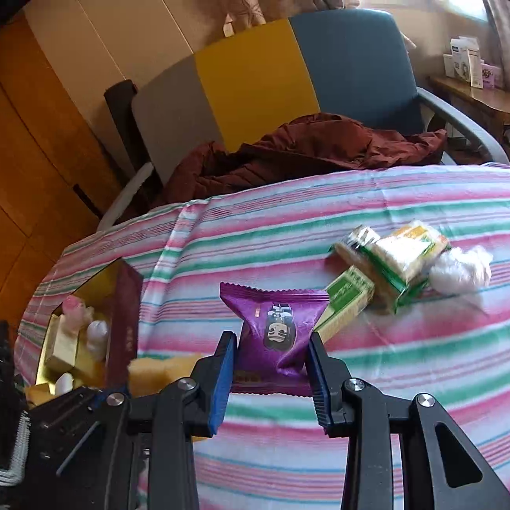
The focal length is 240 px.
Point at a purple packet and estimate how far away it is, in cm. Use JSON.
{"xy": [280, 319], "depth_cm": 11.2}
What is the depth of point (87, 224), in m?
1.035
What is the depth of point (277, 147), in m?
0.455
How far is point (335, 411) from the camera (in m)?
0.066
